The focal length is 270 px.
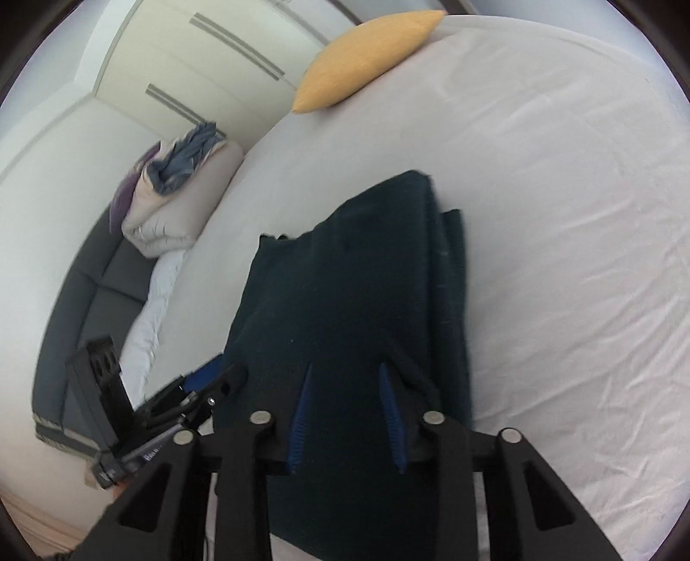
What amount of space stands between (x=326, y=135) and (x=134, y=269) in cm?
145.2

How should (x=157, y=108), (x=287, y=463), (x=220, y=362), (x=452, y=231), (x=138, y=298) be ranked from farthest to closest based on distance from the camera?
(x=157, y=108), (x=138, y=298), (x=220, y=362), (x=452, y=231), (x=287, y=463)

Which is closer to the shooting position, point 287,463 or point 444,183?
point 287,463

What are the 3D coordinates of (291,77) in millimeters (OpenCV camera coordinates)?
(-417, -1732, 1542)

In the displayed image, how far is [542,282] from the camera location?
105mm

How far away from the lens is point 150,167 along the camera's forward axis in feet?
2.703

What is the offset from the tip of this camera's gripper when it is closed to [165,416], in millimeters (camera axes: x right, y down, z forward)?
(-135, 55, 20)

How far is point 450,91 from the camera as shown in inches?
9.08

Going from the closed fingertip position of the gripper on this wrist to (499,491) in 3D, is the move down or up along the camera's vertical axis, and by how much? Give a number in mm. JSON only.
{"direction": "down", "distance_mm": 19}

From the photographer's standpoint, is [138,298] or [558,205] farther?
[138,298]

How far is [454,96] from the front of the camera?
221 millimetres

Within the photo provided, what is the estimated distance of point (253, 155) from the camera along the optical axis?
1.060 m

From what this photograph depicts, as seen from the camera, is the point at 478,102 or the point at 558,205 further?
the point at 478,102

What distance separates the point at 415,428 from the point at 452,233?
125 mm

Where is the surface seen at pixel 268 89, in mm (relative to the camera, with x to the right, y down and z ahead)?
(-617, -1674, 1605)

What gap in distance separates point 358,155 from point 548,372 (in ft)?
1.027

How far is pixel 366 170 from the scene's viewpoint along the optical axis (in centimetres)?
27.3

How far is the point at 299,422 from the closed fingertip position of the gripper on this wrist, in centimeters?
5.3

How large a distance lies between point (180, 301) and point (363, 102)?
748 mm

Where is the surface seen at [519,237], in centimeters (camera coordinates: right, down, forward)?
(10.0, -3.2, 12.3)

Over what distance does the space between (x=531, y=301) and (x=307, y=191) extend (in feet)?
1.091

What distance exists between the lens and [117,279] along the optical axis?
1120mm

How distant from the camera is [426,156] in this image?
0.693ft

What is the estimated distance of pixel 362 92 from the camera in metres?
0.434

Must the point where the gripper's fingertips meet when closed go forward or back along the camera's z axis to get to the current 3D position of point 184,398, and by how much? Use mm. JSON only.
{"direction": "forward", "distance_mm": 83}

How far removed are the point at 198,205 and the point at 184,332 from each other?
0.753 metres

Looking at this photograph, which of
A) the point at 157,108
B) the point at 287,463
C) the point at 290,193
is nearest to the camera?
the point at 287,463
